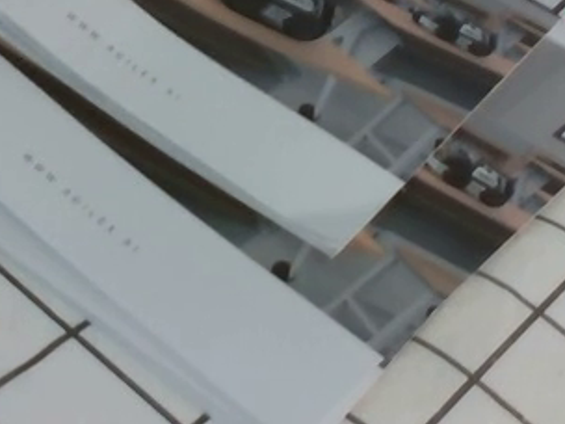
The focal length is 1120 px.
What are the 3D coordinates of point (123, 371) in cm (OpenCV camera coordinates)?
(-4.8, 4.8, 33.6)

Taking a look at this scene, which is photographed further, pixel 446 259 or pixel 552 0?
pixel 552 0

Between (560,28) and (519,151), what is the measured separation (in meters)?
0.084

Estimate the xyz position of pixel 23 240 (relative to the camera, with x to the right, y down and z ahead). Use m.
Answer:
(-0.083, 0.009, 0.357)

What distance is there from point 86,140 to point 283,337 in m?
0.101

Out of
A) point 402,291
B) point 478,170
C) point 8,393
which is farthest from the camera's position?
point 478,170

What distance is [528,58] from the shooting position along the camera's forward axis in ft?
1.534

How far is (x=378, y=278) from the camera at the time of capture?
37.4 cm

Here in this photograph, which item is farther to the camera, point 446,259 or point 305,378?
point 446,259

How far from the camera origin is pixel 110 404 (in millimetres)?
327

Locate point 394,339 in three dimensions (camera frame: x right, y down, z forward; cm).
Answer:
(3.5, 4.0, 35.9)

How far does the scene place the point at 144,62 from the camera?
1.337 feet

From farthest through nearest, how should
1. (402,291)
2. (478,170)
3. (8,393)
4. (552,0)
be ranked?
(552,0)
(478,170)
(402,291)
(8,393)

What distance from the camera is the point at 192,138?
39.1 centimetres

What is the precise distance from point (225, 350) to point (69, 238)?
0.064 m

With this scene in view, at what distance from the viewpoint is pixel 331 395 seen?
0.337 meters

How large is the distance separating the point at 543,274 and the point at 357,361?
3.33 inches

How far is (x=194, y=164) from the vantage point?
387mm

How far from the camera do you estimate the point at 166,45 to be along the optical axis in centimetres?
41.6

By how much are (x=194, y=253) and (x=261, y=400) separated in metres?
0.057

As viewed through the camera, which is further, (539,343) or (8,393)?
(539,343)

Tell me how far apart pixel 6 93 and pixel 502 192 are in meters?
0.181

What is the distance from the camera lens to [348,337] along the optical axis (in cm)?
35.4
